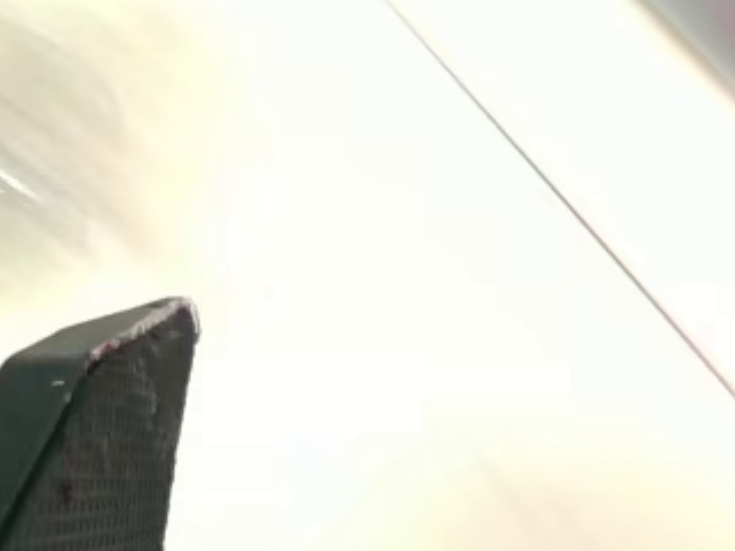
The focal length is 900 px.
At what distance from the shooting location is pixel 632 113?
368 millimetres

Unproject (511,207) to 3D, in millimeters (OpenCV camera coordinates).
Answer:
(55, -26, 342)

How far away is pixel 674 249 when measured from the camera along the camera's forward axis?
337 mm

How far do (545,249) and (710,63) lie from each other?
124mm

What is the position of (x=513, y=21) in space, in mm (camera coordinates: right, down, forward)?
(64, -112, 388)

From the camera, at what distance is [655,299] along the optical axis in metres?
0.328

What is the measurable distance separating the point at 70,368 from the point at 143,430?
0.013 m

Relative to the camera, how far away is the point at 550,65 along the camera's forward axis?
0.378 m

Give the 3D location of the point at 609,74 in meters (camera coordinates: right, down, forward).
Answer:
(0.104, -0.087, 0.377)

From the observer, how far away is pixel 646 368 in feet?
1.027

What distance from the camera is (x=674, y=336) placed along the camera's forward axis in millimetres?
319

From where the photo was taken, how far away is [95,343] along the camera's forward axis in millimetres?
80

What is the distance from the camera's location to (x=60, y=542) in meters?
0.068

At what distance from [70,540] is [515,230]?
0.281m

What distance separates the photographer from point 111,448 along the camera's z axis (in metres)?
0.078
